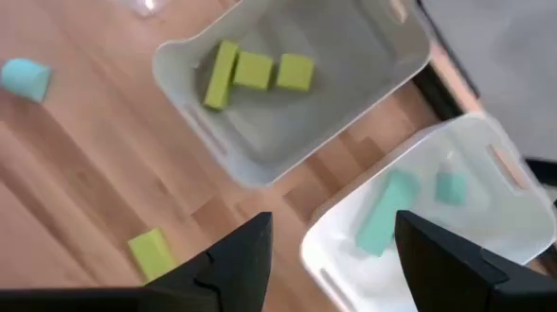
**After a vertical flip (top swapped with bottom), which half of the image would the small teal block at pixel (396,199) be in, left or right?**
Right

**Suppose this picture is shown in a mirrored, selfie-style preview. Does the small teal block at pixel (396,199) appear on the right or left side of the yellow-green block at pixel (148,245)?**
Left

